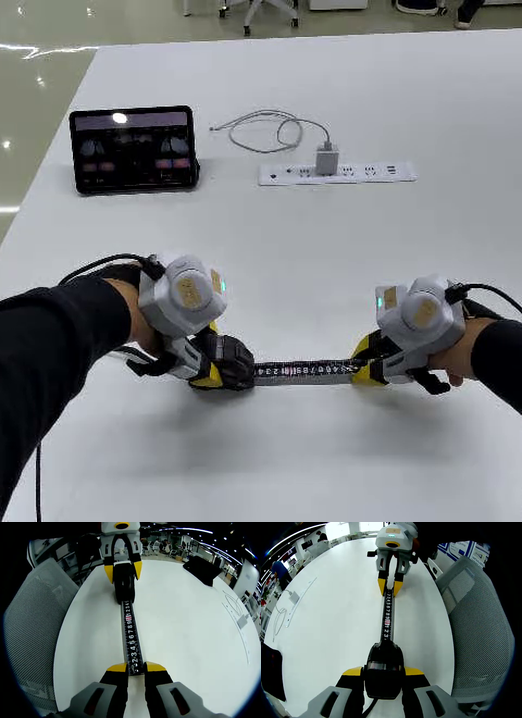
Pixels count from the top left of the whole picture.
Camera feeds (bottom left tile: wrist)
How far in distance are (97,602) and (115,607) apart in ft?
0.186

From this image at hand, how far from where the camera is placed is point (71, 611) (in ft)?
0.664

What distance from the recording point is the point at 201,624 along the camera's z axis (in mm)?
163

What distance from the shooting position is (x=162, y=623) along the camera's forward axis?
16.9 cm

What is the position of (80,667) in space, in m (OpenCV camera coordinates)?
(-0.095, 0.081, 0.118)

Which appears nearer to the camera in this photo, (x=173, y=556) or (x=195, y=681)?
(x=195, y=681)

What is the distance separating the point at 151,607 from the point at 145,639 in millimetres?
82

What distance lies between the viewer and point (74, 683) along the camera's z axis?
98 millimetres

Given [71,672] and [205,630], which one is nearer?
[71,672]

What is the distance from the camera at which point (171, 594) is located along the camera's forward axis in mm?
227

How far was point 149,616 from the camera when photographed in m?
0.180

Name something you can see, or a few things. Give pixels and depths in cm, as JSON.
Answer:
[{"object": "blade", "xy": [129, 632], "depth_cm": 14.7}]

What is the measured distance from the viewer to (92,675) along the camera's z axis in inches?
4.38

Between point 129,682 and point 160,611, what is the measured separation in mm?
154

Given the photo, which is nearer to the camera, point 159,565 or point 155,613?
point 155,613

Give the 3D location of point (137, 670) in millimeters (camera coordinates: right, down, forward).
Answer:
(5, 68, 109)

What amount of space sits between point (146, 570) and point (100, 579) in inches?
8.04

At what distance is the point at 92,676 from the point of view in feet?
0.362
